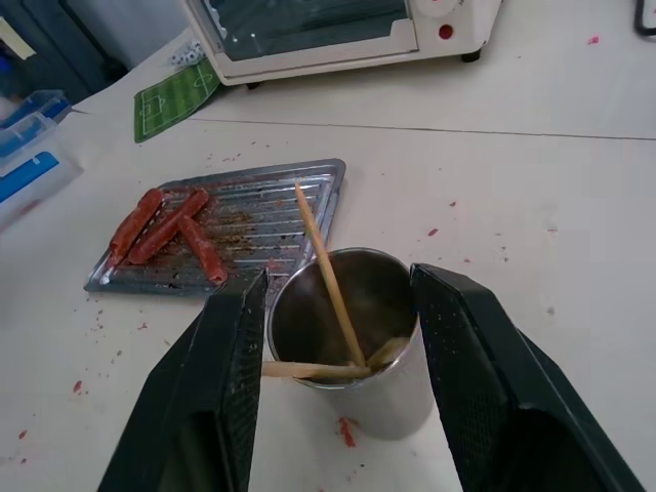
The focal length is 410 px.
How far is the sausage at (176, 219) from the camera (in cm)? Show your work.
True span ≈ 9.1 cm
Opposite edges: (131, 262), (206, 192)
Apparent span = √((206 − 131)² + (262 − 192)²) = 103 px
Distance from the camera = focal length × true span ÷ apparent span = 410 × 9.1 ÷ 103 = 36.2 cm
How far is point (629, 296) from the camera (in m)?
0.199
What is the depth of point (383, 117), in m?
0.391
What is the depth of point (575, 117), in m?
0.299
